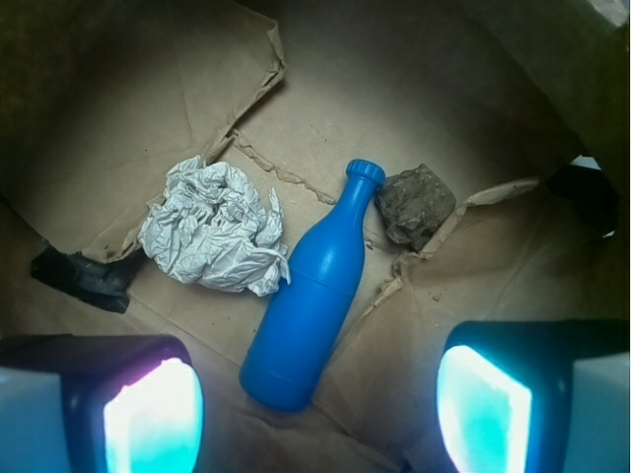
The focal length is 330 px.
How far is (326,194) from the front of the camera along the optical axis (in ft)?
0.528

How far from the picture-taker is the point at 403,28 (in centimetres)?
14.5

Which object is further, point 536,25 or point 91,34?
point 91,34

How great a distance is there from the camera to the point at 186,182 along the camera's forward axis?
131 mm

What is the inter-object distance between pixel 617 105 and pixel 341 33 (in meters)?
0.123

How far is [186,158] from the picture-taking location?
16.0 centimetres

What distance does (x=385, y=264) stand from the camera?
0.159 m

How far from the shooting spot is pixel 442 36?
0.139m

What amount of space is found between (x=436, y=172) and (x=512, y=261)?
56 mm

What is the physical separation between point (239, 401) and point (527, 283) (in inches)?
5.85

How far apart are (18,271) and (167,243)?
0.334 ft

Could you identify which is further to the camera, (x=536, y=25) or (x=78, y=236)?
(x=78, y=236)

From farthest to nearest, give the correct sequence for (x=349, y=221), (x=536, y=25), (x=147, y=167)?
(x=147, y=167) → (x=349, y=221) → (x=536, y=25)

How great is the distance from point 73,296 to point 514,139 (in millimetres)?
227

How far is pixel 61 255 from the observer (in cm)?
14.4

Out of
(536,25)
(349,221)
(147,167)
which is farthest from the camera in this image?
(147,167)

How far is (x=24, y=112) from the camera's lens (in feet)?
0.497

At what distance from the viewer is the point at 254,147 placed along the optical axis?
0.532 ft

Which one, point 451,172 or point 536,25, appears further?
point 451,172

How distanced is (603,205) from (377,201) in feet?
0.329

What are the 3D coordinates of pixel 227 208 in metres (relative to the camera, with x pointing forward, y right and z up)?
(0.126, -0.028, 0.013)

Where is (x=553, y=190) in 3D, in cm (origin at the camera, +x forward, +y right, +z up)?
(14.8, 12.2, 2.4)

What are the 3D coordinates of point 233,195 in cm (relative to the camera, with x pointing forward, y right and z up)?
(12.4, -2.5, 1.7)
